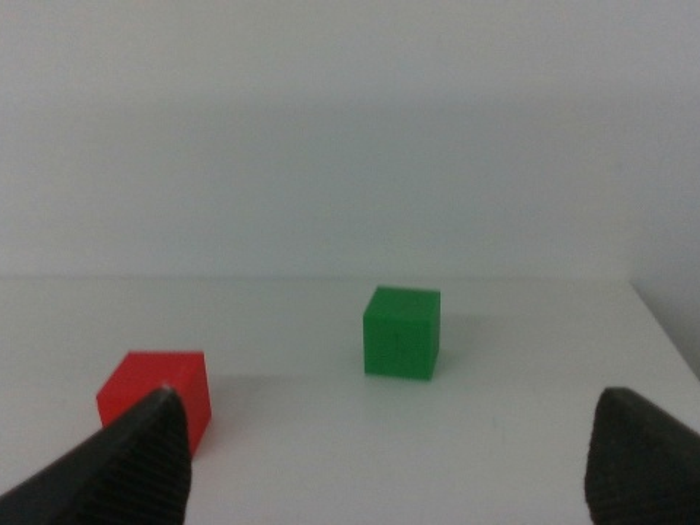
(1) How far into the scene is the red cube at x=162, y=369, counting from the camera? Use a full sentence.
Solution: The camera is separated from the red cube at x=162, y=369 by 41.6 centimeters.
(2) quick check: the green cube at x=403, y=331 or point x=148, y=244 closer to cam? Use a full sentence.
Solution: Between point x=148, y=244 and the green cube at x=403, y=331, the nearer to the camera turns out to be the green cube at x=403, y=331.
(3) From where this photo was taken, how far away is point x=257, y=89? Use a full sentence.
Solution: The scene depth at point x=257, y=89 is 58.7 centimeters.
